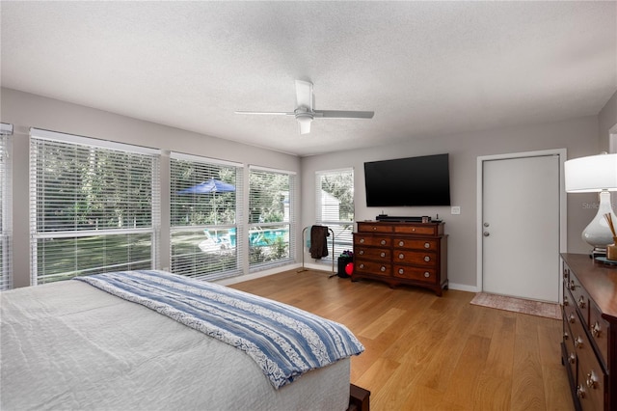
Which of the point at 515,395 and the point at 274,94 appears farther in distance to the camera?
the point at 274,94

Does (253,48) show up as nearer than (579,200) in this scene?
Yes

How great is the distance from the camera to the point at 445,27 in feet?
6.01

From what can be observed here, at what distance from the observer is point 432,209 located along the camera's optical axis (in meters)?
4.73

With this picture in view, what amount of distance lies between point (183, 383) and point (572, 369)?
2370mm

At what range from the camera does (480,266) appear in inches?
169

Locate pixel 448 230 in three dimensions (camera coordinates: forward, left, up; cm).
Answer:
(458, -220, -39)

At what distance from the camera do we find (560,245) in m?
3.73

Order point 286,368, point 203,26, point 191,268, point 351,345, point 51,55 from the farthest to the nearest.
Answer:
point 191,268 > point 51,55 > point 203,26 > point 351,345 > point 286,368

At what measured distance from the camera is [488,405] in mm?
1861

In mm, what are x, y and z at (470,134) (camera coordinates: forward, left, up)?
(4363, -2434, 1062)

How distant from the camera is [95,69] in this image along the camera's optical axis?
94.8 inches

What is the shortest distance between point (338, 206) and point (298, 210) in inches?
36.3

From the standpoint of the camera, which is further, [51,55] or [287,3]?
[51,55]

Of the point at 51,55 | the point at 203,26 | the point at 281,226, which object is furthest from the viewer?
the point at 281,226

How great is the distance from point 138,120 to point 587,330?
4545mm

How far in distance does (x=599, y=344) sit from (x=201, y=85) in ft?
10.3

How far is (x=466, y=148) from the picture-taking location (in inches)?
173

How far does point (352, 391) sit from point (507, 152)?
13.2 feet

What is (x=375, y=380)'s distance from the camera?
7.04ft

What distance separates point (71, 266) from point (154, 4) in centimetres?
294

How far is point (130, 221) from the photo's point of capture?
368 centimetres

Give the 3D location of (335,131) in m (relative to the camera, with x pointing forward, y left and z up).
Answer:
(4.23, -0.38, 1.07)
